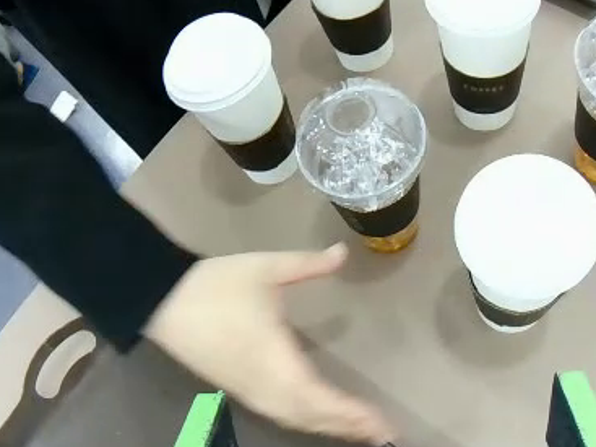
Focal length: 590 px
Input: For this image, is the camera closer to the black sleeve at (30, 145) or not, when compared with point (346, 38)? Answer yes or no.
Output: Yes
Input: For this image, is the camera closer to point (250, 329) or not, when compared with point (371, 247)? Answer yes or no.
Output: Yes
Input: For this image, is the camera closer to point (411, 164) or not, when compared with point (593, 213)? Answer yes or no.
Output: No
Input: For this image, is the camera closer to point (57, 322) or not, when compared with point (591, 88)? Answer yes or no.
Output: No
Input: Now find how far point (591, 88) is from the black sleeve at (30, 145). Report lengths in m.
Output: 0.39 metres
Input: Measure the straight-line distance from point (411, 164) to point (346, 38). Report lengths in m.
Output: 0.23 metres
